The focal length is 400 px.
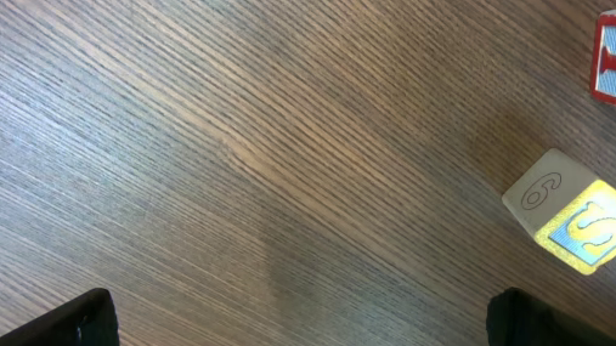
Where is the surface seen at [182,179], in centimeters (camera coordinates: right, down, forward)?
(-5.5, 0.3, 17.5)

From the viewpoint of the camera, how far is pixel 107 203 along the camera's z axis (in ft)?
0.600

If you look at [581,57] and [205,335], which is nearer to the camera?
[581,57]

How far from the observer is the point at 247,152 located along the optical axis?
6.59 inches

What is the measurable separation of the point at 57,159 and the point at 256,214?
92mm

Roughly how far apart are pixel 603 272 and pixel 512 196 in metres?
0.065

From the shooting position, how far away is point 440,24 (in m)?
0.142

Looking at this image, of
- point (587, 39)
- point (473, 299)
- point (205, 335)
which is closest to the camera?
point (587, 39)

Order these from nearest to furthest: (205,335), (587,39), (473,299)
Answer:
(587,39), (473,299), (205,335)

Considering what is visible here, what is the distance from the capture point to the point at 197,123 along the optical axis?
16.4 cm

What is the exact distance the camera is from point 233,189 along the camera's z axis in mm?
175

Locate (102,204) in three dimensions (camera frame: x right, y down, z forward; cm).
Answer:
(-9.6, 1.5, 18.3)

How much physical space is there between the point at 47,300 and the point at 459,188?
0.217 meters

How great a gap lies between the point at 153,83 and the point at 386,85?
0.093 meters

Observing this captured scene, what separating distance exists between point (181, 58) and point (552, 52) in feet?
0.457

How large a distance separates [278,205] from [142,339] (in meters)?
0.117

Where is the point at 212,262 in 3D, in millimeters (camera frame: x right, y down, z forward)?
(-47, 44, 192)

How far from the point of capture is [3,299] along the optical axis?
21.2 cm

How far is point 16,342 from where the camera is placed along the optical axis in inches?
2.61

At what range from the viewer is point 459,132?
0.517 ft

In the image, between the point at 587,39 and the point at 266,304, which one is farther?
the point at 266,304

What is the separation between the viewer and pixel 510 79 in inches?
5.81

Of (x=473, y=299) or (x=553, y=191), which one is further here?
(x=473, y=299)
